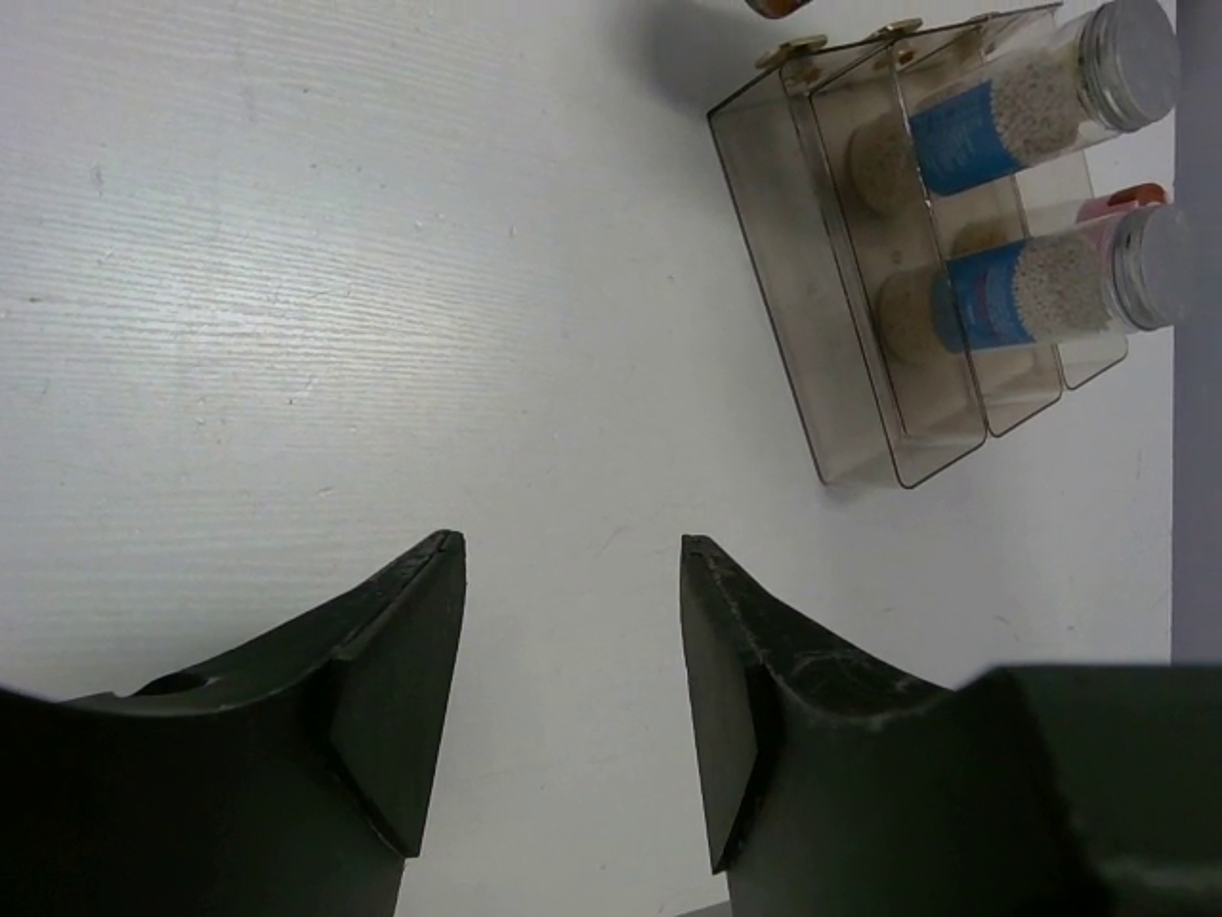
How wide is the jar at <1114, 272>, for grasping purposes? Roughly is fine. ~5 cm
